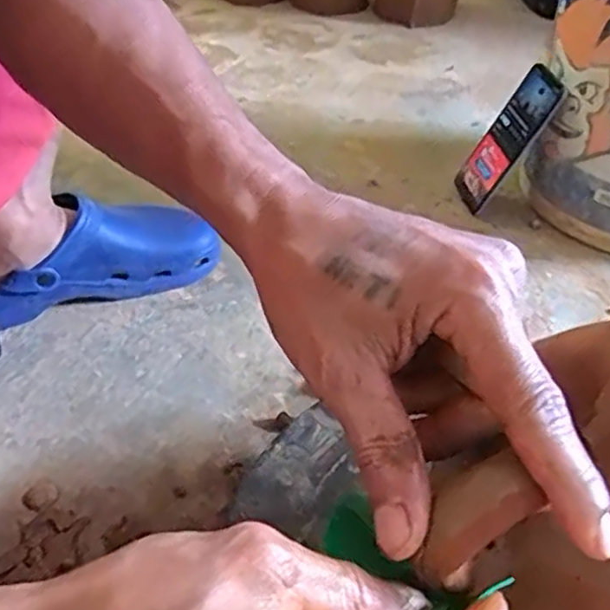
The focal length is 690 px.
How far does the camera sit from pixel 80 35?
319mm

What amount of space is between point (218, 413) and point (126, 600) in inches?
14.75

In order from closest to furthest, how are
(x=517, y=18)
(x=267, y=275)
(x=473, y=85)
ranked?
(x=267, y=275) → (x=473, y=85) → (x=517, y=18)

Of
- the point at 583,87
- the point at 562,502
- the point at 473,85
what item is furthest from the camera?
the point at 473,85

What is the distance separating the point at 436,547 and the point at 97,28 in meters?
0.266

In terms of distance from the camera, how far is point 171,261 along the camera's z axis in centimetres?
64.2

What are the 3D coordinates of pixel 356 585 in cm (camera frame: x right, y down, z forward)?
(1.6, 8.6, 21.4)

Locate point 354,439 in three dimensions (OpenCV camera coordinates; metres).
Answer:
(0.016, 0.045, 0.234)

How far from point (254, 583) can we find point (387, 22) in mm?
1170

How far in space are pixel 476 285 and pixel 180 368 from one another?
40.5 centimetres

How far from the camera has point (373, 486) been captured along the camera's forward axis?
230 mm

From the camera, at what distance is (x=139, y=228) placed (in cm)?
63.2

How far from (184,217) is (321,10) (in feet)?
2.365

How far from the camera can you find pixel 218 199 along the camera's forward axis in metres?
0.274

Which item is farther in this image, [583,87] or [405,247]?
[583,87]

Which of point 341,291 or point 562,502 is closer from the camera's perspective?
point 562,502

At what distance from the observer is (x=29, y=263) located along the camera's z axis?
581 millimetres

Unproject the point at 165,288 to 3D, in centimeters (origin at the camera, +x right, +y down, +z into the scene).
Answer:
(-13.3, -1.6, 65.3)

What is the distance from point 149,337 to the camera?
61.7cm

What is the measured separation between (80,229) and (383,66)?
0.650 metres

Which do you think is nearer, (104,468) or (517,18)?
(104,468)

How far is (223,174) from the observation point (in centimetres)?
27.5

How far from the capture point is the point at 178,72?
0.997 feet
